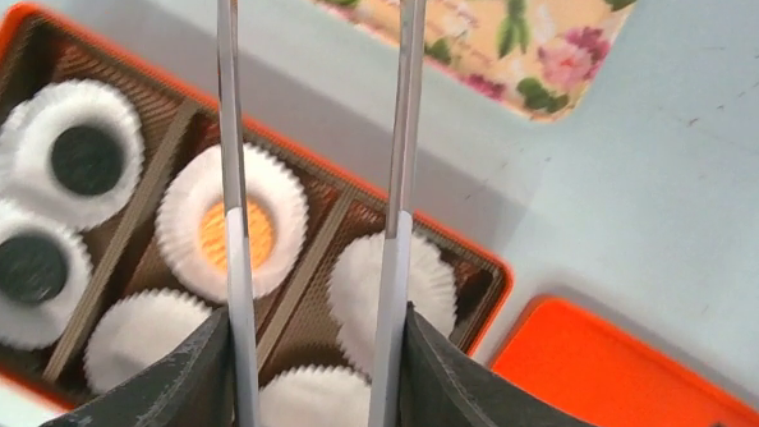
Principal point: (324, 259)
> Report the 3D vector pointing from the gripper's fingertips to the white paper liner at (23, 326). Axes: x right, y down, z forward. Units: cm.
-19.1, 2.6, 20.2
